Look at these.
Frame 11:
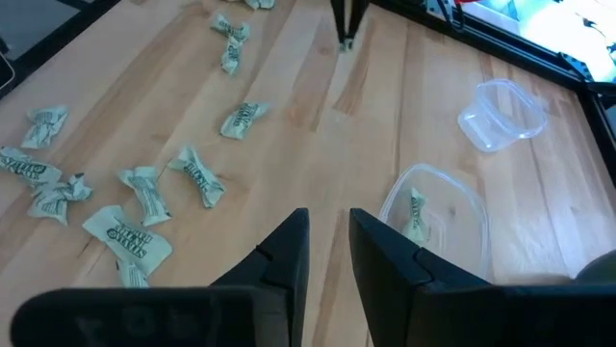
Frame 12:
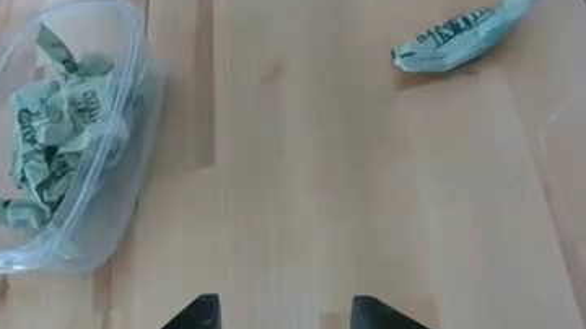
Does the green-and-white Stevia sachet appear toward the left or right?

Right.

